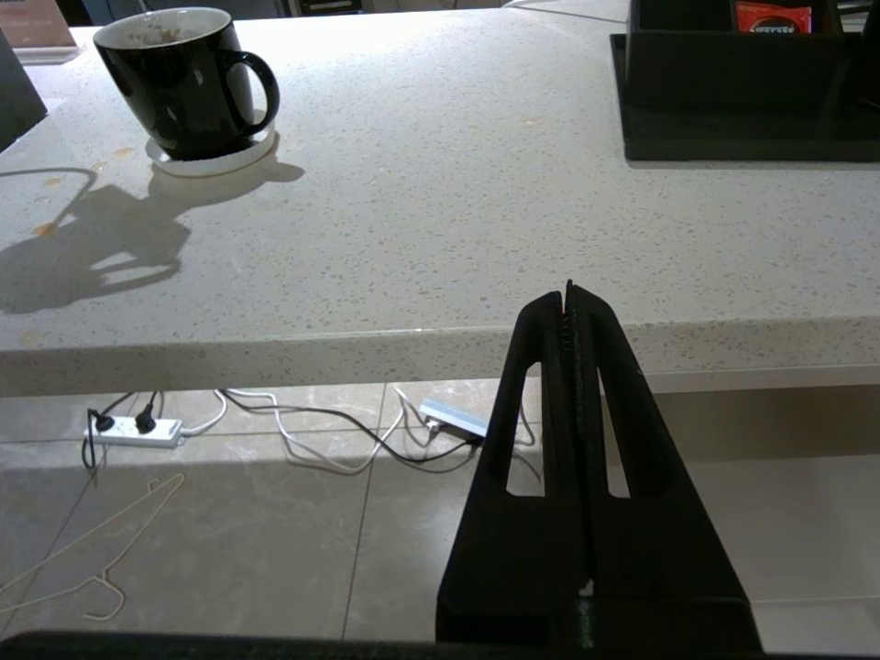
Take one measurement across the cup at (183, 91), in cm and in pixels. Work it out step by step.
Physical size: about 10.0 cm
Endpoints: (135, 116), (257, 55)
Apparent size = sqrt((257 - 135)^2 + (116 - 55)^2) = 136 px
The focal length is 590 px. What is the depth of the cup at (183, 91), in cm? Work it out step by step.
Distance from the camera = focal length * physical size / apparent size = 590 * 10.0 / 136 = 43.4 cm
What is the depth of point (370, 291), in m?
0.333
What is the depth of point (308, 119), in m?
0.514
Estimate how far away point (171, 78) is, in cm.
39.7
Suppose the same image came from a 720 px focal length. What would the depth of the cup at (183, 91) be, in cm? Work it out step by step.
Distance from the camera = focal length * physical size / apparent size = 720 * 10.0 / 136 = 52.9 cm
